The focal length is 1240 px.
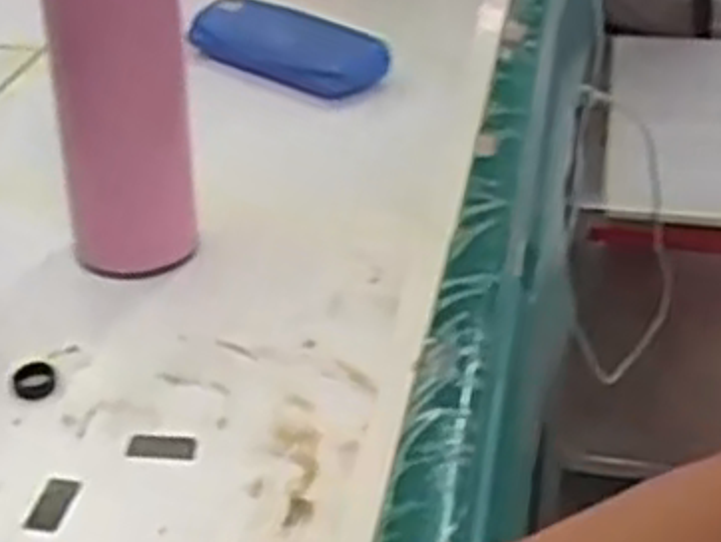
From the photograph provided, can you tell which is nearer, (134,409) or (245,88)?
(134,409)

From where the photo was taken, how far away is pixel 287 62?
2.623 ft

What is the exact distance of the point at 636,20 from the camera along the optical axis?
5.686ft

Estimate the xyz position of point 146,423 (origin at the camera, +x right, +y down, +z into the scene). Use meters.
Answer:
(-0.089, 0.063, 0.514)

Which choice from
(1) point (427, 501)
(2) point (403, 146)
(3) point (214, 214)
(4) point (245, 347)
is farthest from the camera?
(2) point (403, 146)

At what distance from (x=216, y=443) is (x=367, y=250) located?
0.562 feet

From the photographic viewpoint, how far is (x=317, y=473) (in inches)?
19.38

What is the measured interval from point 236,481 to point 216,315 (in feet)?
0.364

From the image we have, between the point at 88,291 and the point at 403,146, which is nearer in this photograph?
the point at 88,291

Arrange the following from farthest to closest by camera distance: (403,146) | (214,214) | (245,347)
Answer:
(403,146) > (214,214) > (245,347)

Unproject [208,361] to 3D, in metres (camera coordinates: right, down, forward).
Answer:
(-0.068, 0.040, 0.551)

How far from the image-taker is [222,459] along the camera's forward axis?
49.7 centimetres

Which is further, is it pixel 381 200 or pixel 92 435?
pixel 381 200

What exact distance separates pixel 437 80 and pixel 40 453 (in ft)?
1.418

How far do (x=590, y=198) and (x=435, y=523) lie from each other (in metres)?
0.845

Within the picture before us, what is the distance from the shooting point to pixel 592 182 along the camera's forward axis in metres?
1.261

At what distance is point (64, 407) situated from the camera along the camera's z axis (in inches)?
20.49

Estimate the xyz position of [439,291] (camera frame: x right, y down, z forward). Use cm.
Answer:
(3.7, 1.0, 59.9)

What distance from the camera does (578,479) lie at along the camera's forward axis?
146.2cm

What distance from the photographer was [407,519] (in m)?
0.471

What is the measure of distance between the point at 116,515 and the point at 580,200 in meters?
0.877

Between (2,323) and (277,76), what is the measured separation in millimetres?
300

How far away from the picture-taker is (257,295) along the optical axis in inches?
23.34
